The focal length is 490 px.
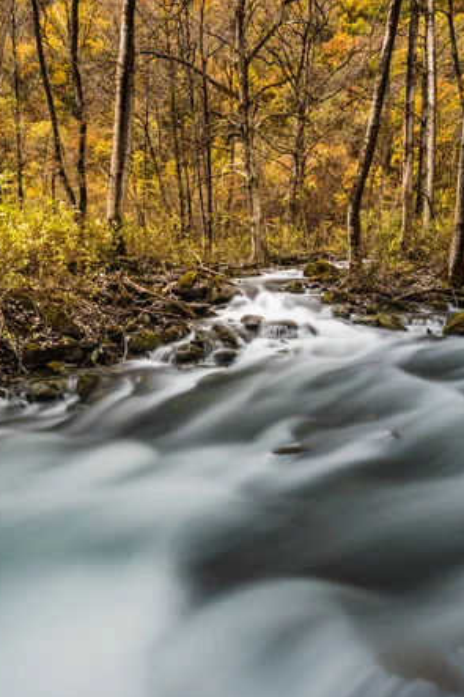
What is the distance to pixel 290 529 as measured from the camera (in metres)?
3.00

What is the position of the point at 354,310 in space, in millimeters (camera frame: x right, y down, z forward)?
(1760, -545, 7074)

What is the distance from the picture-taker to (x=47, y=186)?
1666cm

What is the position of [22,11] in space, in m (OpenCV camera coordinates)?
(-5.65, -9.10, 12.98)

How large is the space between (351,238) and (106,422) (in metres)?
5.59

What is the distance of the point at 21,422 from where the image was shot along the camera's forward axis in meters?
4.11

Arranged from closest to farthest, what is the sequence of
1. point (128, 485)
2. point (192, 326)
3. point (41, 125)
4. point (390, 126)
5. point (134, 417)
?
point (128, 485), point (134, 417), point (192, 326), point (41, 125), point (390, 126)

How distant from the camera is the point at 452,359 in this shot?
5602 millimetres

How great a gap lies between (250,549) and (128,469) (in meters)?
1.34

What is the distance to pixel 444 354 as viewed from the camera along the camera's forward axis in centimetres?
568

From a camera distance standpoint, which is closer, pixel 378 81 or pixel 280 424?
pixel 280 424

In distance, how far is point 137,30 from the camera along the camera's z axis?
14673 mm

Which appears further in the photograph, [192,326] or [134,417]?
[192,326]

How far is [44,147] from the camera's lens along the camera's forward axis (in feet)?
42.9

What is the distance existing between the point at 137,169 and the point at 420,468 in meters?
16.0

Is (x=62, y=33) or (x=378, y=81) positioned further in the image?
(x=62, y=33)

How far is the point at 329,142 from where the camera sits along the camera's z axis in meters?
17.3

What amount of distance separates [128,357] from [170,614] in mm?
3109

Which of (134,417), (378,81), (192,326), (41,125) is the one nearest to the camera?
(134,417)

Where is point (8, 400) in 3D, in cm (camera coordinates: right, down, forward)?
(-192, 44, 423)

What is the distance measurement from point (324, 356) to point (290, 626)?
395 centimetres

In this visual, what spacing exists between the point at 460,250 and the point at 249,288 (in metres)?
3.18

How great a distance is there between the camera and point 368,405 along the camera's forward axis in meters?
4.78
